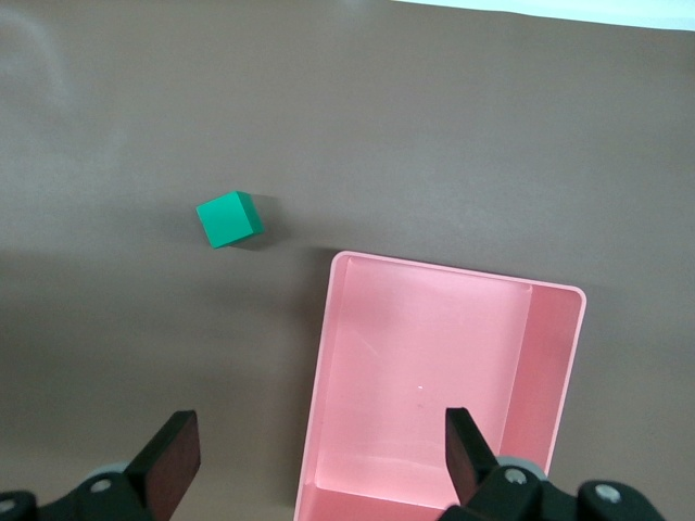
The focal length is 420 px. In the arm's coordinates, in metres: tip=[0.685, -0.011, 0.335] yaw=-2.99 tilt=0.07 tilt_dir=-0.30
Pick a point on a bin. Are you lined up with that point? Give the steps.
Bin: at (548, 359)
Where the gripper would land: (356, 288)
Error right in the image ≈ 0.203 m
Error up in the image ≈ -0.069 m
Image right, in the arm's axes = (cos(yaw), sin(yaw)) = (cos(-2.99), sin(-2.99)) = (-0.989, -0.151)
Image up, in the arm's axes = (-sin(yaw), cos(yaw)) = (0.151, -0.989)
Move = error right · image right + error up · image up = 0.203 · (-0.989, -0.151) + (-0.069) · (0.151, -0.989) = (-0.211, 0.038) m
Target = tip + move = (0.685, -0.011) + (-0.211, 0.038) = (0.474, 0.027) m
Length of the move = √((-0.211)² + 0.038²) = 0.214 m
Lined up (within 0.02 m)? 0.214 ≥ 0.02, so no
